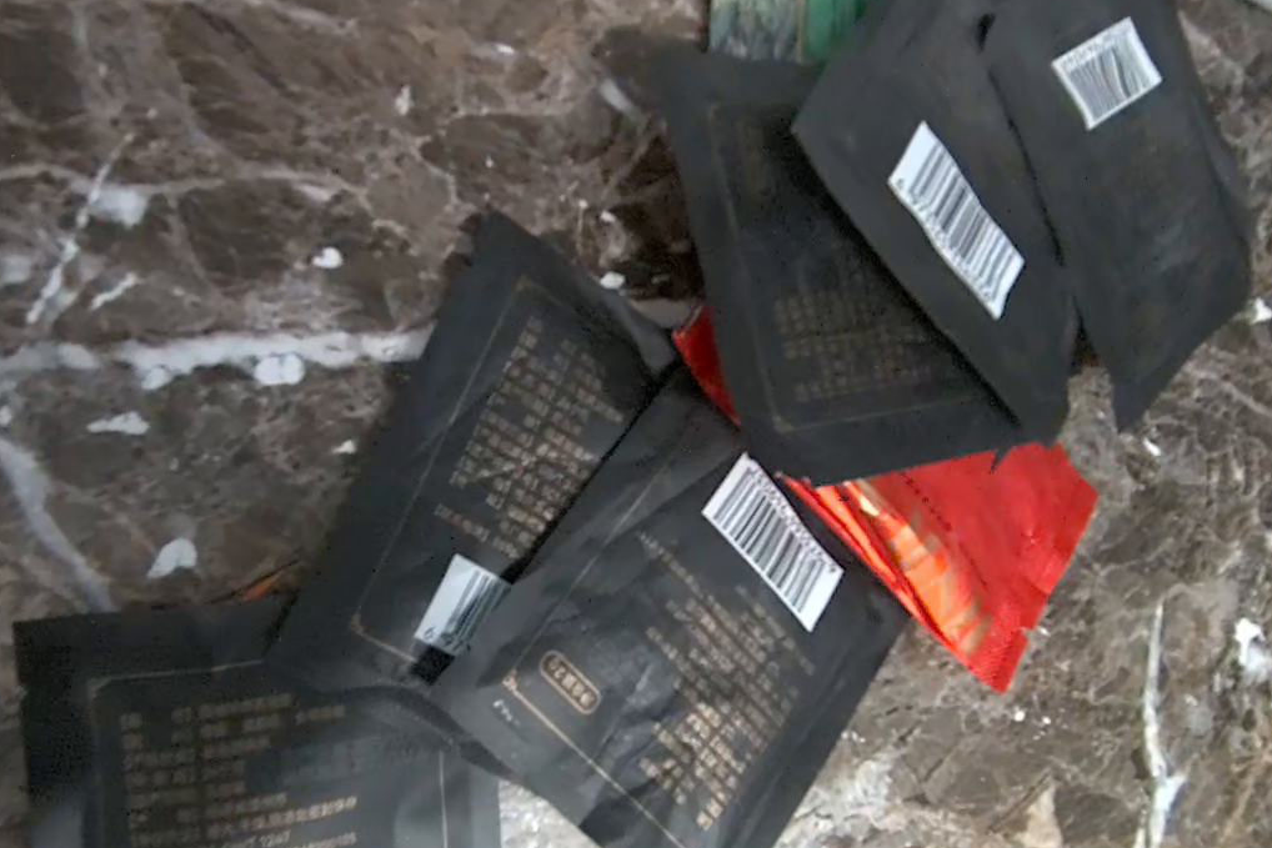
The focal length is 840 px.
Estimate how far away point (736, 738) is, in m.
0.175
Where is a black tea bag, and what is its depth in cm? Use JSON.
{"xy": [666, 672], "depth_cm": 17.0}
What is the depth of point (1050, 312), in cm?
17.7
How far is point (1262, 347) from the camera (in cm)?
22.3
